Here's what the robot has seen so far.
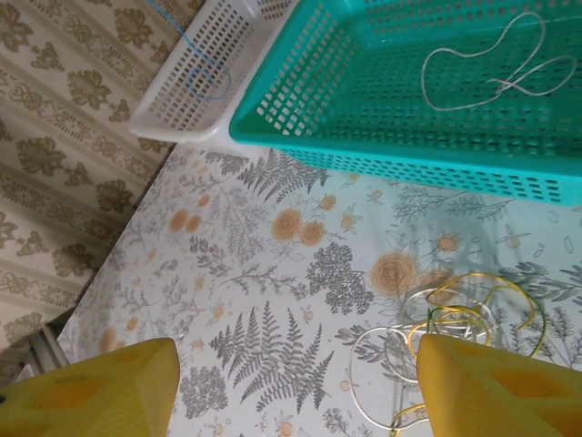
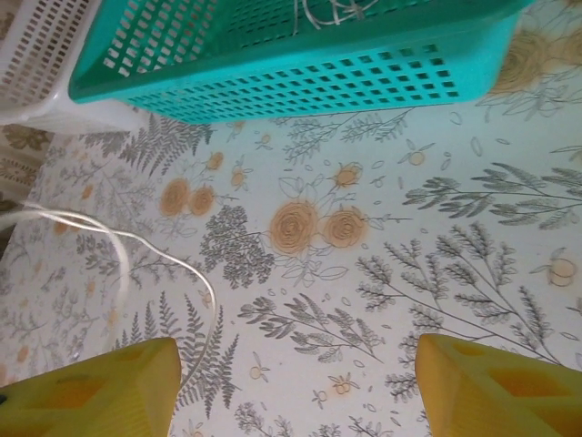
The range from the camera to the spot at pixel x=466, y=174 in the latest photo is 0.208 meters.
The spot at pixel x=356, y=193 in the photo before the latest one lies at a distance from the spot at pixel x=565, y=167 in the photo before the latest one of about 0.216 meters.
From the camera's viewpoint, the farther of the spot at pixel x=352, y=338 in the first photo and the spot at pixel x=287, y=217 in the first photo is the spot at pixel x=287, y=217 in the first photo.
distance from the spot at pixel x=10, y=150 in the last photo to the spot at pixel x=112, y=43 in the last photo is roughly 0.406 meters
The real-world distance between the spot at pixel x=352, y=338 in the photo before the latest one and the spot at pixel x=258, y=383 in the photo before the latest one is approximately 0.107 meters.
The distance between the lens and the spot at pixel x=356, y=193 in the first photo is 0.383 meters.
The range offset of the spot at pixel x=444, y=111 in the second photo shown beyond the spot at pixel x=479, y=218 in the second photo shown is 0.031 meters.
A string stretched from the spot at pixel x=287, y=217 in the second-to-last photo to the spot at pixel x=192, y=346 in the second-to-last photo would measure 0.189 meters.
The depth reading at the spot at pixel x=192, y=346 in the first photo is 0.416 meters.
